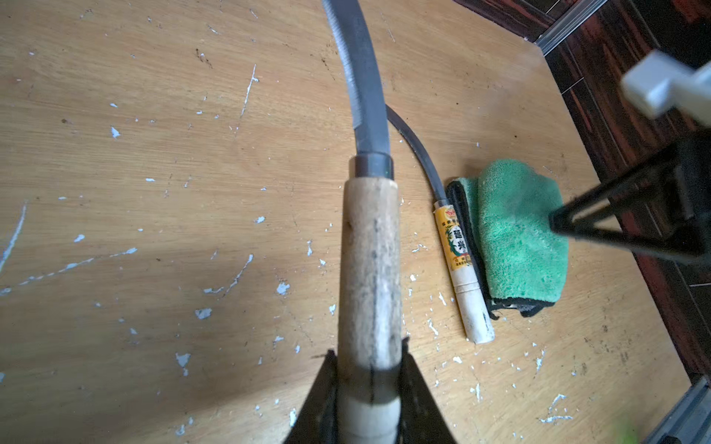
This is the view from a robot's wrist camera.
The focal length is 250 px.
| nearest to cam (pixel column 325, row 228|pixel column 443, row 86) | Pixel column 325, row 228 |
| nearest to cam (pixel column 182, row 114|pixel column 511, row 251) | Pixel column 182, row 114 |
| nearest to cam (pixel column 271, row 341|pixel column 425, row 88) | Pixel column 271, row 341 |
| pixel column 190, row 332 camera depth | 6.1 inches |
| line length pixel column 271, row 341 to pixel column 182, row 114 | 6.9 inches |
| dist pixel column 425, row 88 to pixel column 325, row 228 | 9.9 inches |
